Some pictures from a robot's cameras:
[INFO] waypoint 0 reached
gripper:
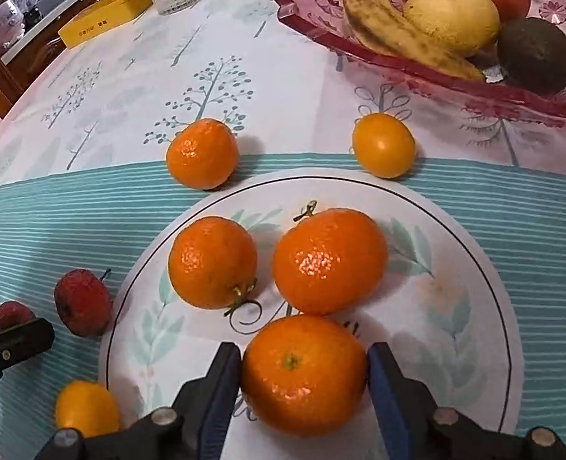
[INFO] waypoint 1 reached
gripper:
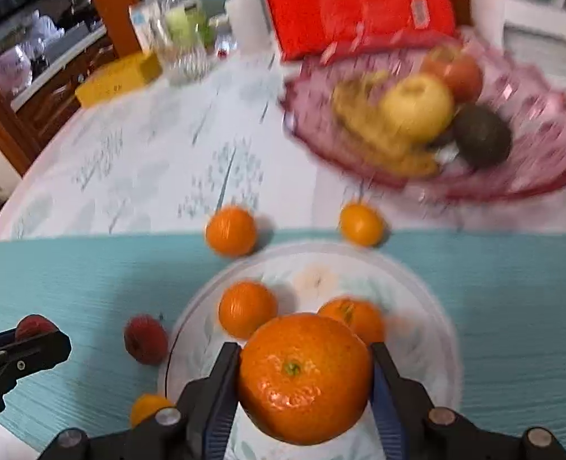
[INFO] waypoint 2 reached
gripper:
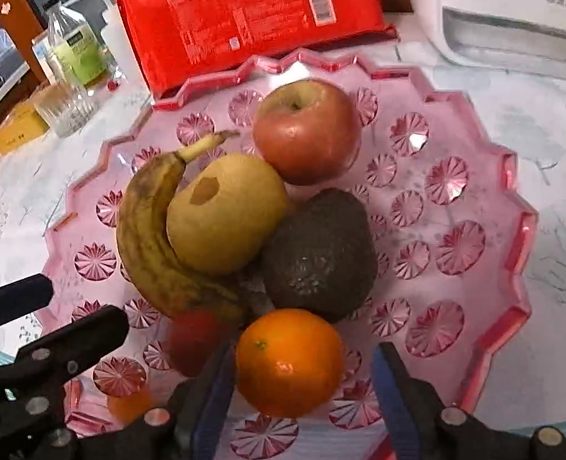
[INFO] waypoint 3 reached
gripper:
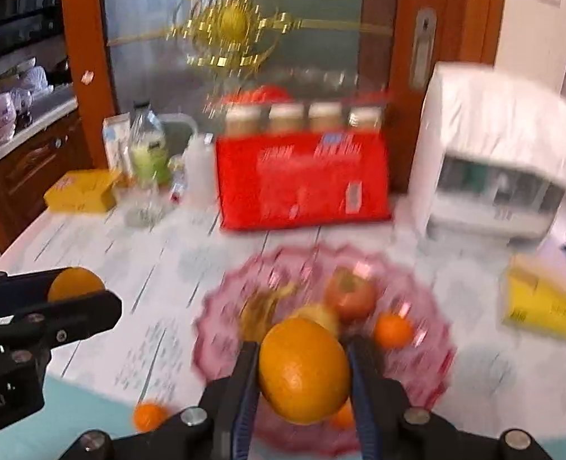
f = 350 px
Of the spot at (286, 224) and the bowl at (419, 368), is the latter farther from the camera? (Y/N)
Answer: N
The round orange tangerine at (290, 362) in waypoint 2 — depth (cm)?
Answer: 11.6 centimeters
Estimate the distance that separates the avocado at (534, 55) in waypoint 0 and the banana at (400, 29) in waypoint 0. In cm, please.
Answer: 8.6 centimeters
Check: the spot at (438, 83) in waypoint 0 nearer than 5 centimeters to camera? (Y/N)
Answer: N
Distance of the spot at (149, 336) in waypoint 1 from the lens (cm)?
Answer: 21.5 centimeters
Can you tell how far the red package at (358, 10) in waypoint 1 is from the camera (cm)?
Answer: 41.4 centimeters
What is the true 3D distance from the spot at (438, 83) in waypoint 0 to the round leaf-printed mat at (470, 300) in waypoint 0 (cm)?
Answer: 9.2 centimeters
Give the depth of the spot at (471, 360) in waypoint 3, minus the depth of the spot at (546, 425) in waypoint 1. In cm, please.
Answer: 22.8 centimeters
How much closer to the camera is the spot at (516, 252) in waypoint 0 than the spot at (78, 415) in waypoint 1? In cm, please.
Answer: 7.4 centimeters
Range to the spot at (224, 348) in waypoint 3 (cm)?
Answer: 34.8 centimeters
